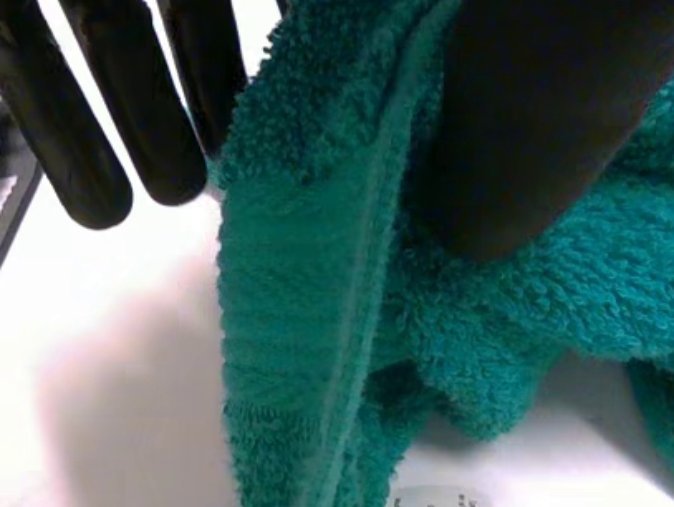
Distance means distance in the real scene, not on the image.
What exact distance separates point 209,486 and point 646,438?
110 millimetres

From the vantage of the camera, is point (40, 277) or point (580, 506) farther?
point (40, 277)

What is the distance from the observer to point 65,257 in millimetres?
250

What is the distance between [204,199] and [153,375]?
0.09 meters

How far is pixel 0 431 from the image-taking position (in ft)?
0.64

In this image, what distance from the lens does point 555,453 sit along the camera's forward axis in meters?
0.17

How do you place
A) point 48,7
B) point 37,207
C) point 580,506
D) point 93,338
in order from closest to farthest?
1. point 580,506
2. point 93,338
3. point 37,207
4. point 48,7

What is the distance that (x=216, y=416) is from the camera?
188mm

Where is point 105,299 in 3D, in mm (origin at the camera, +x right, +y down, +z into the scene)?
(-83, 16, 228)

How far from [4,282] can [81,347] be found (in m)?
0.06

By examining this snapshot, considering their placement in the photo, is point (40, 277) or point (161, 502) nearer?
point (161, 502)

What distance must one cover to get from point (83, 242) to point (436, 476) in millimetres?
167

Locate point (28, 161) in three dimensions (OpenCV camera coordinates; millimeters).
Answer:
(-148, -44, 301)

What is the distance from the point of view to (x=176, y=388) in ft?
0.64

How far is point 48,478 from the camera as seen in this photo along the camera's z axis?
0.18 meters

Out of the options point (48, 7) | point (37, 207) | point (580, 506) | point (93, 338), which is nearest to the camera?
point (580, 506)

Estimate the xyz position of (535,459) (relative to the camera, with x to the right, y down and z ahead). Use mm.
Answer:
(49, 51, 165)

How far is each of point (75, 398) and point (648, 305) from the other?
0.16 m

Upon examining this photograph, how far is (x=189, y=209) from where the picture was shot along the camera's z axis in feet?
0.85

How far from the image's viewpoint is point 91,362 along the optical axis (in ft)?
0.68

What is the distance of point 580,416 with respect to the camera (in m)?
0.17

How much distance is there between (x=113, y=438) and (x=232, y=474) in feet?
0.13

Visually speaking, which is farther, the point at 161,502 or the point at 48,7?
the point at 48,7
